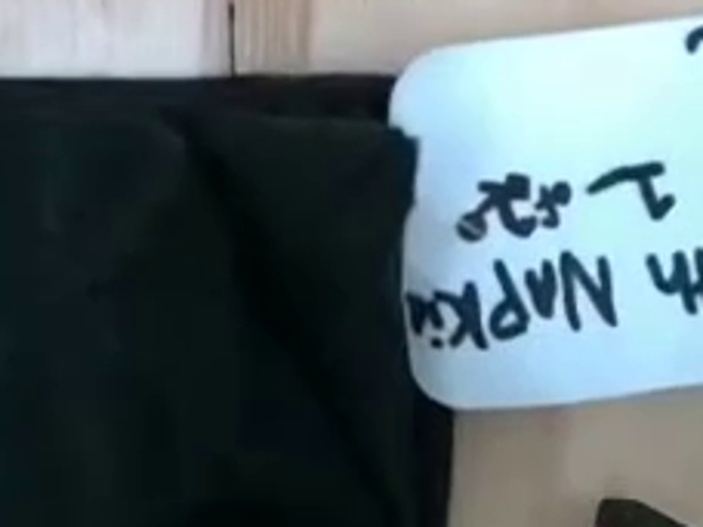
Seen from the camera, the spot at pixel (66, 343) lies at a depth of 4.2 inches.
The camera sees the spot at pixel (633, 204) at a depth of 3.9 inches.
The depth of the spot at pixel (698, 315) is 4.0 inches.
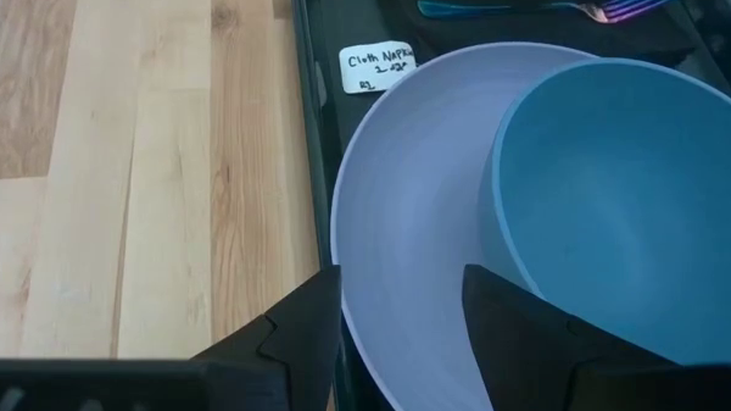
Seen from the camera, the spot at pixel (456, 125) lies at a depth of 9.4 inches.
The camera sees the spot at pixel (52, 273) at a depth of 7.7 inches.
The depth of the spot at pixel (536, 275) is 8.2 inches.
